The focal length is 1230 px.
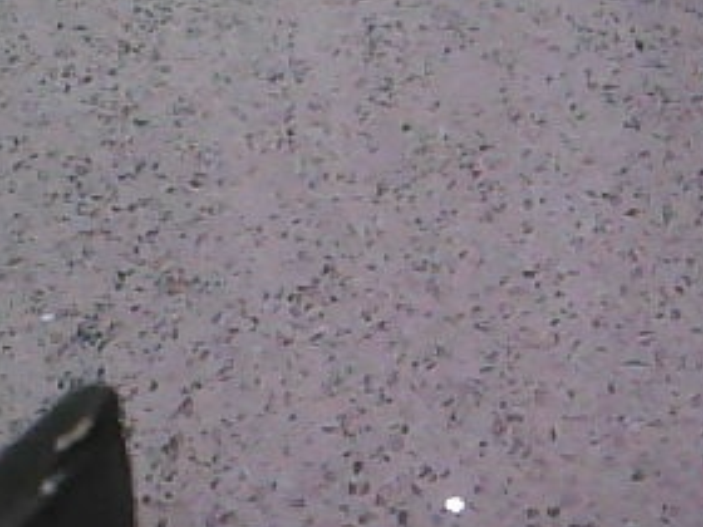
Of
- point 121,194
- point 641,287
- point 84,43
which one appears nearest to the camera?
point 641,287

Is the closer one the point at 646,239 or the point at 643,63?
the point at 646,239

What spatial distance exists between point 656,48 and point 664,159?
3.5 cm

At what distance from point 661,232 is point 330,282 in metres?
0.080

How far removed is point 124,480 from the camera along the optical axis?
0.113m

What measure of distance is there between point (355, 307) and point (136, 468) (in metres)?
0.059

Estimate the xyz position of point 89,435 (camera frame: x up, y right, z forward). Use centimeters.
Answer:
(-1.4, -2.1, 10.4)

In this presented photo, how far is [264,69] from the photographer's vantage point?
32.9 centimetres

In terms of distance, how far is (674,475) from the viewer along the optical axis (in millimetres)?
265

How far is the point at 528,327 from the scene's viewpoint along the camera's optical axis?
285 millimetres

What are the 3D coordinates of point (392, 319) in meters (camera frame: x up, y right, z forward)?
(-0.013, 0.010, 0.289)

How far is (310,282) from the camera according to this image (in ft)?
0.972

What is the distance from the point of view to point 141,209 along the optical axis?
1.022ft

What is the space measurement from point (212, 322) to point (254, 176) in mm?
41

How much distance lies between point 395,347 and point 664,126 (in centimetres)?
9.0

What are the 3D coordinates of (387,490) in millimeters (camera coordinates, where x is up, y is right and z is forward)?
(-48, 8, 270)

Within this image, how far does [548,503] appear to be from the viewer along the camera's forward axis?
10.44 inches

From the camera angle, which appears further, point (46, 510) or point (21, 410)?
point (21, 410)

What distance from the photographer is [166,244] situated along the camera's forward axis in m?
0.305

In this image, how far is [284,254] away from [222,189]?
0.084ft

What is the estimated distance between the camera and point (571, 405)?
0.901 feet

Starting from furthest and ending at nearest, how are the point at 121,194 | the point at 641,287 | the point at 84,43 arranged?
the point at 84,43 > the point at 121,194 > the point at 641,287

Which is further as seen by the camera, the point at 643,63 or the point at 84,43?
the point at 84,43
